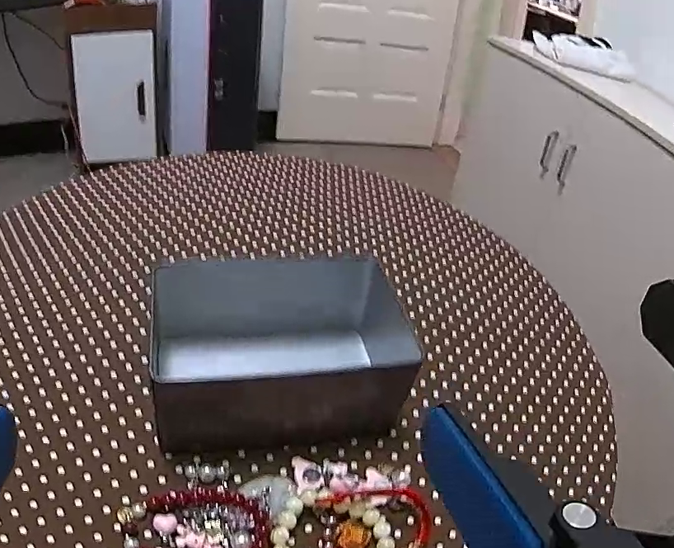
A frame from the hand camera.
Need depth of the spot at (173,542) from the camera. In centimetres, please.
22.2 cm

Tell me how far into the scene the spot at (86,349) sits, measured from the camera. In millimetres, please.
311 mm

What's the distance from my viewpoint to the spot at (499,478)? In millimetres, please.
87 mm

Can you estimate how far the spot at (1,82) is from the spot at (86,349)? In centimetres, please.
216.6 cm

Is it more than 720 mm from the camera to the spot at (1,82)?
yes

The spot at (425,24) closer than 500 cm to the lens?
yes

